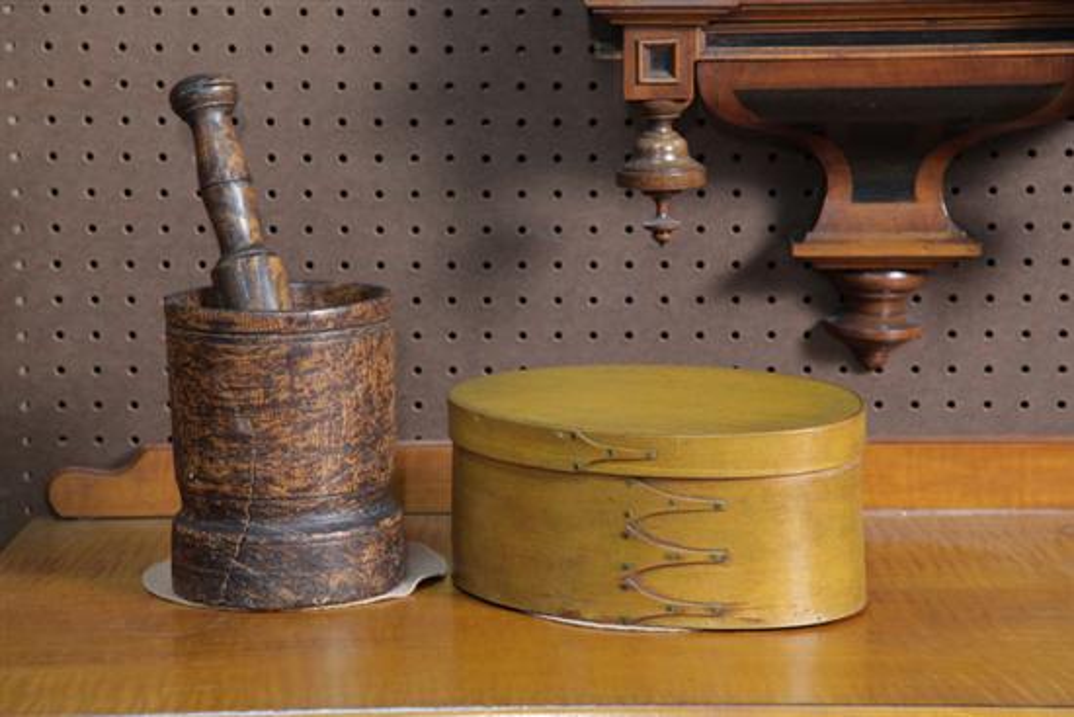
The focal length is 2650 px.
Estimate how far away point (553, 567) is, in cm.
183.8
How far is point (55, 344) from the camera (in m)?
2.142
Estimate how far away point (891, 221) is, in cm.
206.7
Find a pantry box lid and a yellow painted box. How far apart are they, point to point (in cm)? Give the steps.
Pantry box lid: at (659, 421), depth ≈ 184.6 cm
Yellow painted box: at (660, 495), depth ≈ 180.3 cm
Gap across the image ≈ 5.0 cm
Depth gap = 184.6 - 180.3 = 4.3 cm
Distance = √(gap across the image² + depth gap²) = √(5.0² + 4.3²) = 6.6 cm
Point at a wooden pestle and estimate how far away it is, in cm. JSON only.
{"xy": [231, 198], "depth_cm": 188.0}
